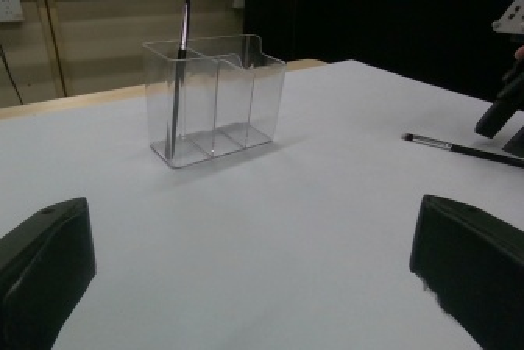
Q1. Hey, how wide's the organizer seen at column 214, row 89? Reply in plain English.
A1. The width across the organizer seen at column 214, row 89 works out to 133mm.

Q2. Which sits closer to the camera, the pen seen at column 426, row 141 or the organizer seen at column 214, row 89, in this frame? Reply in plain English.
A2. Looking at the pen seen at column 426, row 141 and the organizer seen at column 214, row 89, the camera sits closer to the organizer.

